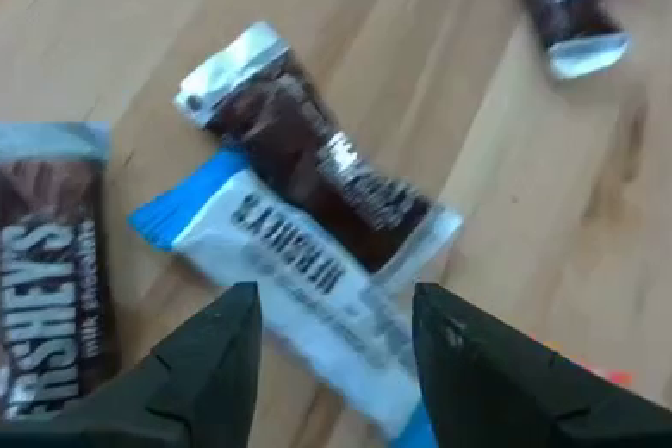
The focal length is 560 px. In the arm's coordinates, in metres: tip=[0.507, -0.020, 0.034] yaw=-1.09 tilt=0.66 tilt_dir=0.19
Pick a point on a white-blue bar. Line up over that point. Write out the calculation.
White-blue bar: at (305, 288)
Going straight down, the gripper lands at: (311, 323)
Gap right in the image ≈ -0.001 m
Gap up in the image ≈ 0.009 m
Image right, in the arm's axes = (cos(yaw), sin(yaw)) = (cos(-1.09), sin(-1.09)) = (0.462, -0.887)
Image up, in the arm's axes = (-sin(yaw), cos(yaw)) = (0.887, 0.462)
Move = gap right × image right + gap up × image up = -0.001 × (0.462, -0.887) + 0.009 × (0.887, 0.462) = (0.008, 0.005) m
Goal = tip + move = (0.507, -0.020) + (0.008, 0.005) = (0.515, -0.015) m
Distance to move = √(0.008² + 0.005²) = 0.009 m
Already lined up (within 0.02 m)? 0.009 < 0.02, so yes
